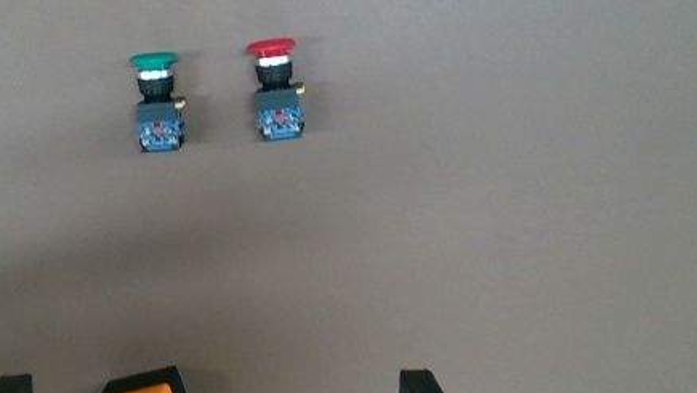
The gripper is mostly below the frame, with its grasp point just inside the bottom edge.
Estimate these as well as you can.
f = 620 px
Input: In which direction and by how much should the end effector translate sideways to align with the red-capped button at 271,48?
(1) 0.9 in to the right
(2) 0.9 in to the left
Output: (1) 0.9 in to the right
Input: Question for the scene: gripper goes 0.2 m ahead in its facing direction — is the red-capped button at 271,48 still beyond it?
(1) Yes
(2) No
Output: (1) Yes
